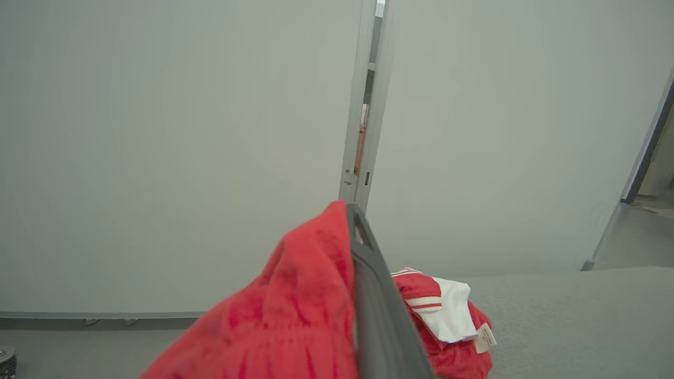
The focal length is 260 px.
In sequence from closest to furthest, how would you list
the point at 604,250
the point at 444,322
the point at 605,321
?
1. the point at 444,322
2. the point at 605,321
3. the point at 604,250

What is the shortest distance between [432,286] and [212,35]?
0.608 meters

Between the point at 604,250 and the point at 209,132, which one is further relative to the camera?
the point at 604,250

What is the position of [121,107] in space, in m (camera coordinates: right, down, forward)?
(-0.456, -0.215, 0.526)

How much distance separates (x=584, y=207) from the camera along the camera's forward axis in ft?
2.642

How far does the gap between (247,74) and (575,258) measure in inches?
46.53

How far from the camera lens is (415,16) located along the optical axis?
1.778 feet

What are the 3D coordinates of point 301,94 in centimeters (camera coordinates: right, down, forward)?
(-8.2, -25.9, 57.7)

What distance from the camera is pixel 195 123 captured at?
0.563m

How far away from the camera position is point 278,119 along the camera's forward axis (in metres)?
0.589

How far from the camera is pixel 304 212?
67.8cm

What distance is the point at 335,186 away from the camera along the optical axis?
668 millimetres

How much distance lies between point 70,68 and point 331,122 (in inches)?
21.42

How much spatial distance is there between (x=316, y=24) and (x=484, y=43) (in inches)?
15.22

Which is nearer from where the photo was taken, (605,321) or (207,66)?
(605,321)

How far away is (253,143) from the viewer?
60.0cm

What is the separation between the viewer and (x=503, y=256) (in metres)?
0.827

